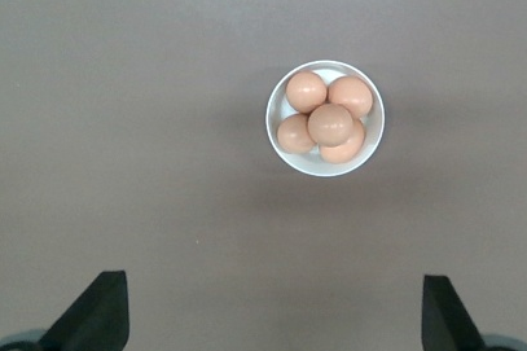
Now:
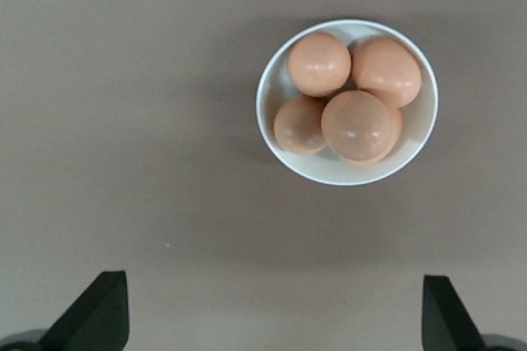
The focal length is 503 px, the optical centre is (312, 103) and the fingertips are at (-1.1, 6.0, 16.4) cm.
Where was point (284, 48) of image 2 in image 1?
[283, 80]
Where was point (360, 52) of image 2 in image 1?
[333, 85]
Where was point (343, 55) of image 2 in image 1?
[322, 84]
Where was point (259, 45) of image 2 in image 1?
[268, 86]
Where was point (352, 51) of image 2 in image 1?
[329, 86]
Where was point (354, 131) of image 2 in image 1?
[328, 124]
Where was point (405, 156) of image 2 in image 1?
[367, 152]
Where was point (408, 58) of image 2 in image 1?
[364, 87]
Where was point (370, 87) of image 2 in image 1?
[339, 103]
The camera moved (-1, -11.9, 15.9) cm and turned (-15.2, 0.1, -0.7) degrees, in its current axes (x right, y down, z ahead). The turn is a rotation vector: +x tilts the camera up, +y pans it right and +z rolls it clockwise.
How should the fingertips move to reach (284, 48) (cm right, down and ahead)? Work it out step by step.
Same point in image 1: (283, 80)
Lens distortion: small
With the camera's turn undone = (283, 80) rotated by (15.2, -0.1, 0.7) degrees = (282, -59)
Shift in y = -59 - 48 = -107 px
Pixels from centre = -59 - 103 = -162 px
Depth = (focal length · move down - pixels from centre · move ahead) / shift = (503 · (-11.9) - (-162) · 15.9) / (-107) = (-5985.7 - (-2575.8)) / (-107) = -3409.9 / (-107) = 31.9 cm
Right of the camera = (x - centre x) · depth / focal length = (284 - 312) · 31.9 / 503 = -1.8 cm
Down from the camera = (y - centre y) · depth / focal length = (48 - 103) · 31.9 / 503 = -3.5 cm
From the fingertips = (right, down, depth) - fingertips = (-1.8, -3.5, 31.9) - (-1.1, 6.0, 16.4) = (-0.7, -9.5, 15.5) cm
If I closed now, would that point be between the fingertips? no
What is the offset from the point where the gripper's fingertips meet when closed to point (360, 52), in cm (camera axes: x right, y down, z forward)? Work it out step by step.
Same point in image 1: (333, 85)
Lens distortion: small
With the camera's turn undone = (333, 85) rotated by (15.2, -0.1, 0.7) degrees = (334, -53)
Shift in y = -53 - 52 = -105 px
Pixels from centre = -53 - 103 = -156 px
Depth = (focal length · move down - pixels from centre · move ahead) / shift = (503 · (-11.9) - (-156) · 15.9) / (-105) = (-5985.7 - (-2480.4)) / (-105) = -3505.3 / (-105) = 33.4 cm
Right of the camera = (x - centre x) · depth / focal length = (360 - 312) · 33.4 / 503 = 3.2 cm
Down from the camera = (y - centre y) · depth / focal length = (52 - 103) · 33.4 / 503 = -3.4 cm
From the fingertips = (right, down, depth) - fingertips = (3.2, -3.4, 33.4) - (-1.1, 6.0, 16.4) = (4.3, -9.4, 17.0) cm
If I closed now, would that point be between the fingertips? no
